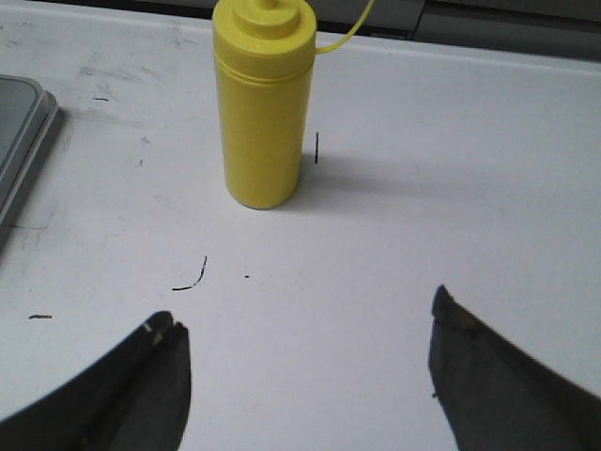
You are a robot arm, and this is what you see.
remaining fingertip advance to the yellow seasoning bottle (millimetres)? 175
Please give the horizontal and the vertical move that line up the jaws with the yellow seasoning bottle. Give it in millimetres. Use signs: + is right and down. [-23, -72]
